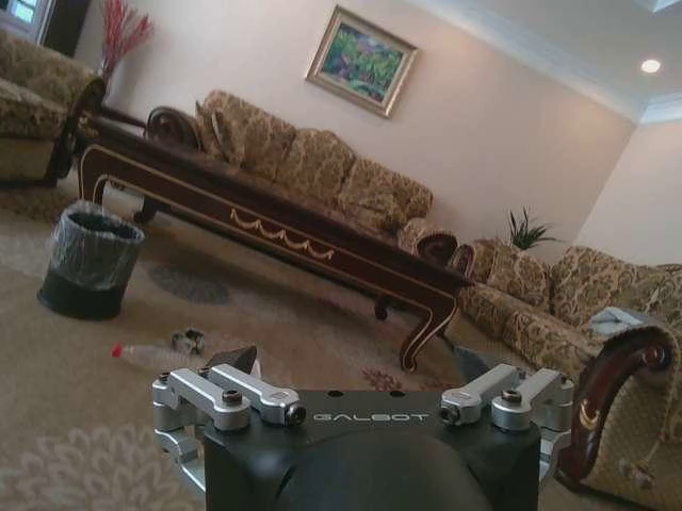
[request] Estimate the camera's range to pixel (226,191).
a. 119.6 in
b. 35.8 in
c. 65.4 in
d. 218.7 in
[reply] c
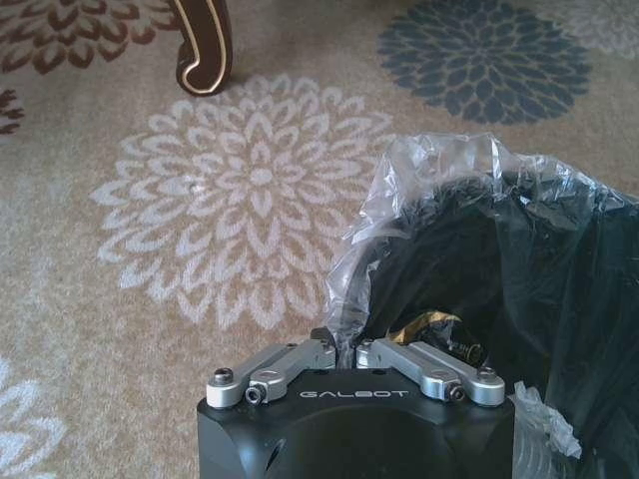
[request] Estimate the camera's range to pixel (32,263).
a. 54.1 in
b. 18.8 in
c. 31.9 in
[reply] b
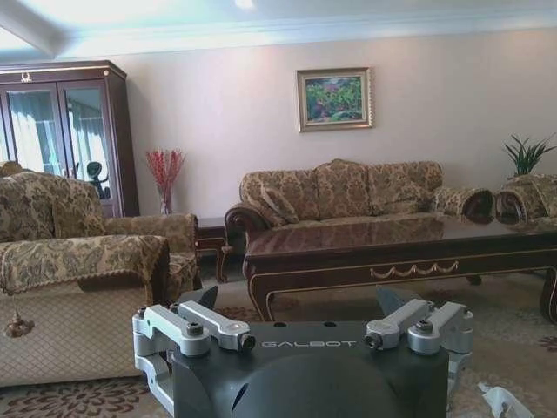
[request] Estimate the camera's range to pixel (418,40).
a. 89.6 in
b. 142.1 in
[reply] b
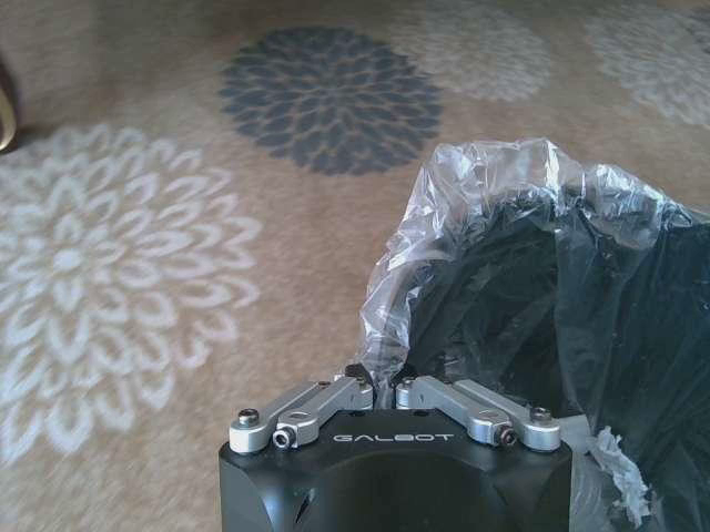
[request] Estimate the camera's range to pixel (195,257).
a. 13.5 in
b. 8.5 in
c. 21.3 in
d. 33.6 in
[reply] c
